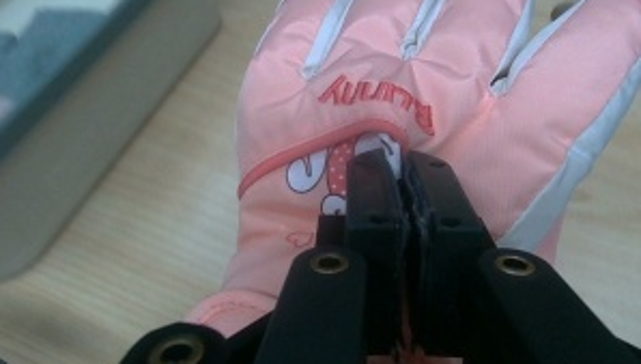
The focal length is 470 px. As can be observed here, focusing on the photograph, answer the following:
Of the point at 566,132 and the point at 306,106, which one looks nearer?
the point at 566,132

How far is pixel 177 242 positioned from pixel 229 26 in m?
0.18

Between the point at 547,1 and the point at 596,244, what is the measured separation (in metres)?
0.22

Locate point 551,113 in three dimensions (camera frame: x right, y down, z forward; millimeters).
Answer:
(57, -17, 112)

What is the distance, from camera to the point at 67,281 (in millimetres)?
269

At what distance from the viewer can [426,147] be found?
124mm

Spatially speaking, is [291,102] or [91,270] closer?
[291,102]

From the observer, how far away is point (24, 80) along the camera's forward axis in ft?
0.99

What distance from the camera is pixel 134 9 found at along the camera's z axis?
0.863 feet

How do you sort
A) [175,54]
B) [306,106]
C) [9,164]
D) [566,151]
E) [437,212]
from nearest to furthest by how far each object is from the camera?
1. [437,212]
2. [566,151]
3. [306,106]
4. [9,164]
5. [175,54]

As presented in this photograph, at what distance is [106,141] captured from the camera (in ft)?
0.95

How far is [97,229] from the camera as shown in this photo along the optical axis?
28.5cm

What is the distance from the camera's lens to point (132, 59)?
28.1 cm

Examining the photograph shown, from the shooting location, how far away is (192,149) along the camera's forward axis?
31.2 cm

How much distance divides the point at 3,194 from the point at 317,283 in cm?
22.3

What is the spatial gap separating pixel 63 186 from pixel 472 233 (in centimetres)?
25.8

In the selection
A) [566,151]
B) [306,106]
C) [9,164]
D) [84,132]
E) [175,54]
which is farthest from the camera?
[175,54]

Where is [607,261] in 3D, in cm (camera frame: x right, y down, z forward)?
(16.6, 4.6, 26.0)

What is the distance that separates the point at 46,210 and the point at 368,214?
24.2 centimetres

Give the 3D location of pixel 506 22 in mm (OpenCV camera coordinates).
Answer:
(57, -48, 138)

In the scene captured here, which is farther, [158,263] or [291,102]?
[158,263]

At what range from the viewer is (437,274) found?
0.08 metres

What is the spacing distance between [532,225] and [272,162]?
0.235 feet
